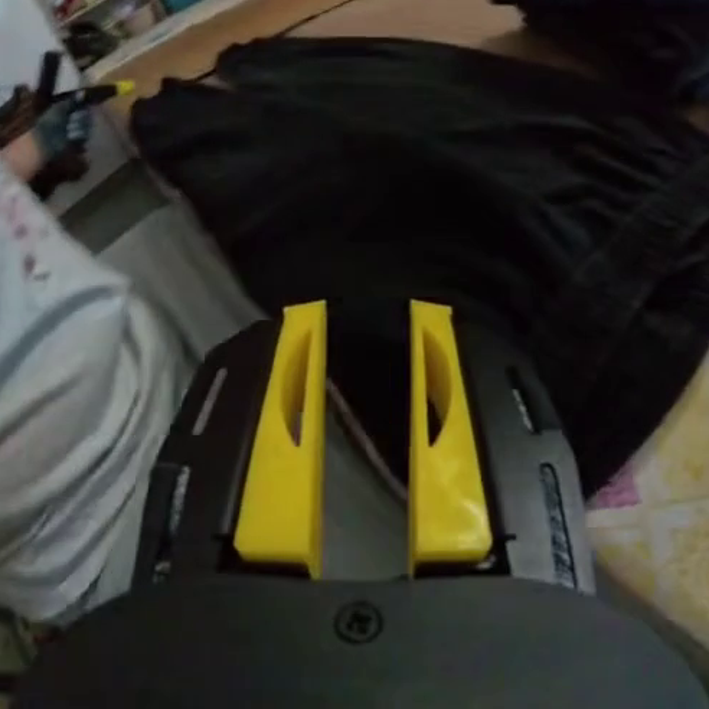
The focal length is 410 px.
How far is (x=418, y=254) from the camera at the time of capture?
1.024 feet

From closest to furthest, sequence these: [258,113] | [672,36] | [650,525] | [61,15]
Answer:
1. [650,525]
2. [672,36]
3. [258,113]
4. [61,15]

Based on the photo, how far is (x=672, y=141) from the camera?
0.288 meters

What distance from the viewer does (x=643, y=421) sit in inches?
8.04

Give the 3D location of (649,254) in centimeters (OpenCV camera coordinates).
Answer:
(21.2, -6.7, 24.0)

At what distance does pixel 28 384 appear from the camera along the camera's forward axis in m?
0.298

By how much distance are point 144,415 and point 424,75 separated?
56.8 centimetres

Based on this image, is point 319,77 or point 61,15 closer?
point 319,77

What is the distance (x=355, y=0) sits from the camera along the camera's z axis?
837 millimetres

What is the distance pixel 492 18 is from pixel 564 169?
54.6 cm

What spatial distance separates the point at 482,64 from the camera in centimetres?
45.9

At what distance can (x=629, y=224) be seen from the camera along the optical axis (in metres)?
0.255

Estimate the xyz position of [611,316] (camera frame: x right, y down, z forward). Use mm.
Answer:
(165, -21, 230)

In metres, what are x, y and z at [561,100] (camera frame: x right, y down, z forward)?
(0.236, -0.284, 0.368)

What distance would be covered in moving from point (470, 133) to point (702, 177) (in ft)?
0.782

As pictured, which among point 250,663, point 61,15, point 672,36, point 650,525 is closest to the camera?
point 250,663

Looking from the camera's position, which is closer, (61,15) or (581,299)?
(581,299)

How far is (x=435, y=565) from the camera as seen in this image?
0.063m

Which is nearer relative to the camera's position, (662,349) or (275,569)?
(275,569)

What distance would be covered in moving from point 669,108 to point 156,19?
3.295 m

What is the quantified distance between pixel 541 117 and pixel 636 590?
429 millimetres

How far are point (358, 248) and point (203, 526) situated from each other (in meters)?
0.304

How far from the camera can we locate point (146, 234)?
2.443ft
